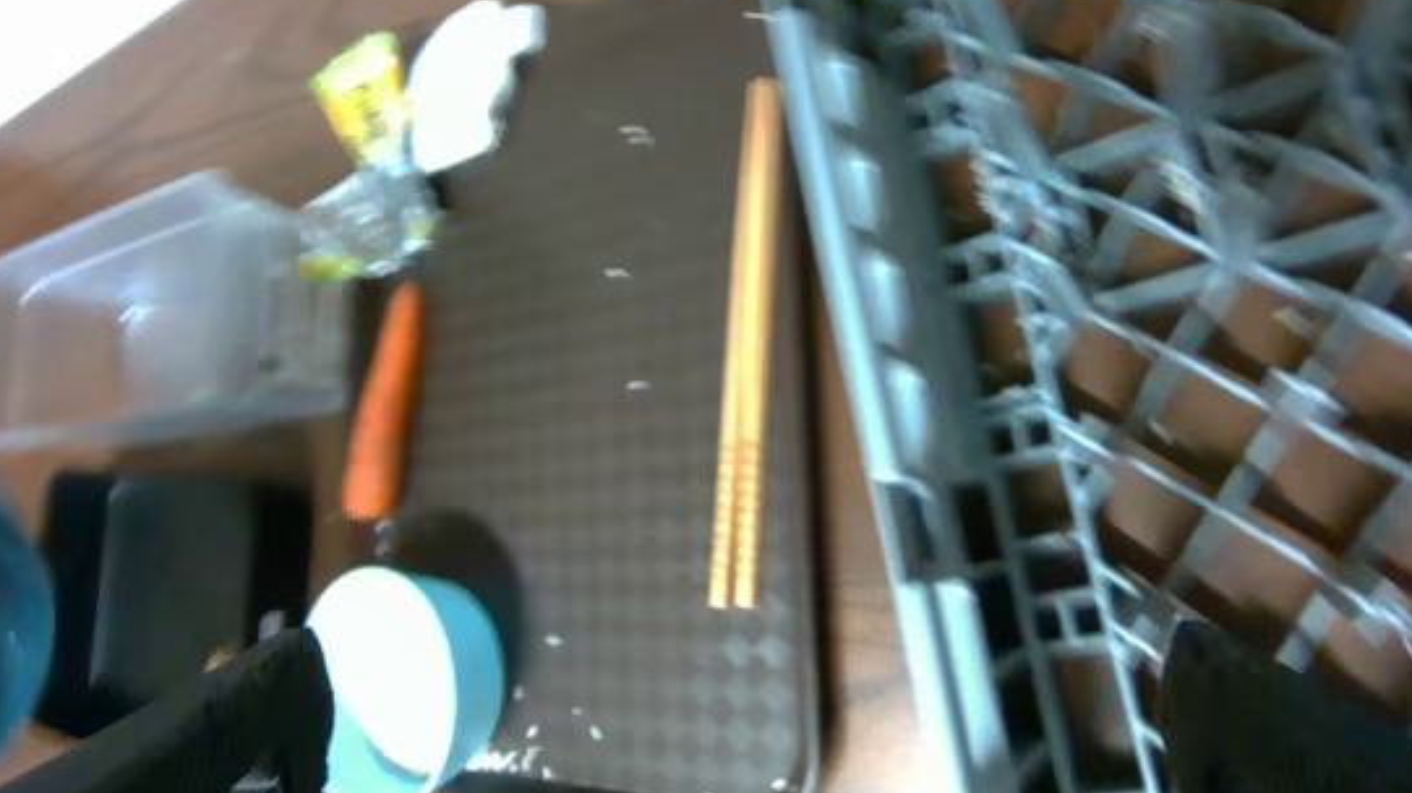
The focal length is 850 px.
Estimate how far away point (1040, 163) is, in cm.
31.6
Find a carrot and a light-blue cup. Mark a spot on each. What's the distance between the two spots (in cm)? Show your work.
Carrot: at (374, 481), depth ≈ 47.1 cm
Light-blue cup: at (403, 627), depth ≈ 44.5 cm
Gap across the image ≈ 7.9 cm
Depth gap = 47.1 - 44.5 = 2.6 cm
Total distance = √(gap across the image² + depth gap²) = √(7.9² + 2.6²) = 8.3 cm
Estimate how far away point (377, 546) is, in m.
0.495
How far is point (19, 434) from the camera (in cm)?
55.2
